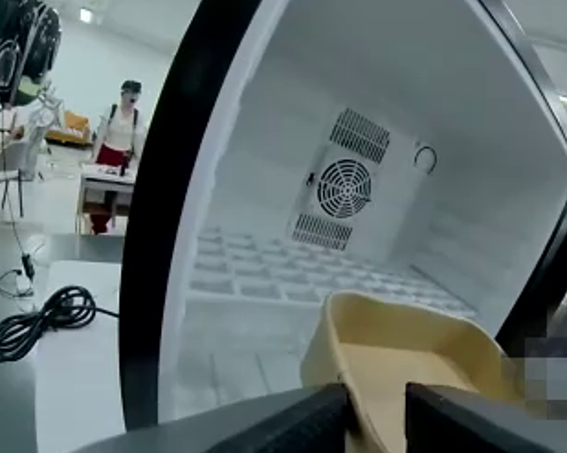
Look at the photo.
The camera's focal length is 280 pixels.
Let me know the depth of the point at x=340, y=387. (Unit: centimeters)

9.5

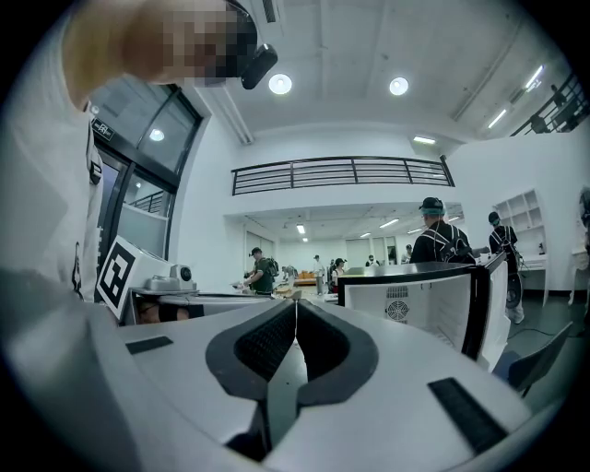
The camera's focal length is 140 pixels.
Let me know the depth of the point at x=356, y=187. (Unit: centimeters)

290.0

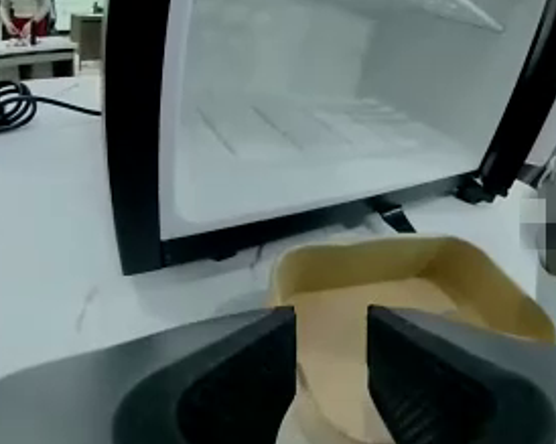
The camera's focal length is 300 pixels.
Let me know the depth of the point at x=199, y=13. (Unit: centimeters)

26.5

